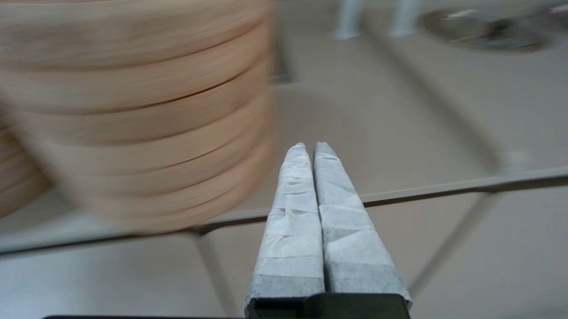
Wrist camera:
The estimated depth of the surface at (458,162) from the camera is 41.1 centimetres.
A string stretched from the surface at (127,56) to the surface at (438,166) would measure 39.6 centimetres.
Comparing the surface at (127,56) and the surface at (262,178), the more distant object is the surface at (262,178).
From where the picture was taken, the surface at (378,57) is about 62.4 centimetres away.
The surface at (67,273) is at a depth of 36.9 centimetres.
The 3D distance between the surface at (262,178) and the surface at (378,57) comes to 42.4 centimetres.
Of the surface at (92,196) and the surface at (438,166), the one sitting further away is the surface at (438,166).
The Euclidean distance from the surface at (458,162) to the surface at (92,196) measures 46.7 centimetres.
